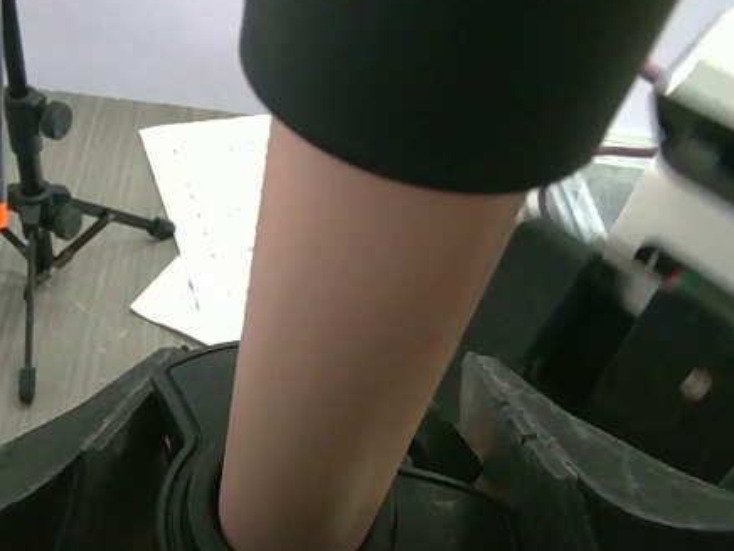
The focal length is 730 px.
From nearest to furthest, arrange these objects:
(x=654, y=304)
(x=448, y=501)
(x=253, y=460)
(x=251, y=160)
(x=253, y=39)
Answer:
(x=253, y=39) < (x=253, y=460) < (x=448, y=501) < (x=654, y=304) < (x=251, y=160)

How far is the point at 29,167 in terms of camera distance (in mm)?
432

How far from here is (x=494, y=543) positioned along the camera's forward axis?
0.104 meters

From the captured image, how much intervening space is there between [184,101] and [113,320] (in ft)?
0.959

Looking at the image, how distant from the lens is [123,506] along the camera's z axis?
9.7 centimetres

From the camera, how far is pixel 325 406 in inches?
3.02

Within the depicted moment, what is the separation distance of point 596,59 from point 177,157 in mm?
615

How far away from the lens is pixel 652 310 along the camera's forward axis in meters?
0.182

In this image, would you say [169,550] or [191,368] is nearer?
[169,550]

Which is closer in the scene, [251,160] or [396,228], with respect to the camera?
[396,228]

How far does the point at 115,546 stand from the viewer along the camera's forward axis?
0.093m

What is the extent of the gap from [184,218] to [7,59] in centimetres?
21.9

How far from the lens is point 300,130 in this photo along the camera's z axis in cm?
6.1

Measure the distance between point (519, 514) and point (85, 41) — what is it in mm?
679

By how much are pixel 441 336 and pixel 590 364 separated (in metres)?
0.140

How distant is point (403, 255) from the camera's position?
6.5 cm

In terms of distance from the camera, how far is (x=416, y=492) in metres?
0.105

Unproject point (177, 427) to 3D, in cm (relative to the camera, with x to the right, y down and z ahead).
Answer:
(-2.9, 2.3, 11.1)

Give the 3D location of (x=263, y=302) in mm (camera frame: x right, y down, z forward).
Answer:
(-11, 3, 75)

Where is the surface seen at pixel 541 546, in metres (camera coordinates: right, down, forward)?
(0.021, 0.033, 0.089)

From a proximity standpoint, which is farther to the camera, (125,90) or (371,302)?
(125,90)

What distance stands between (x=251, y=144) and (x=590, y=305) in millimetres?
518

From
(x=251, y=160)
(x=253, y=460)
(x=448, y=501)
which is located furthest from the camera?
(x=251, y=160)
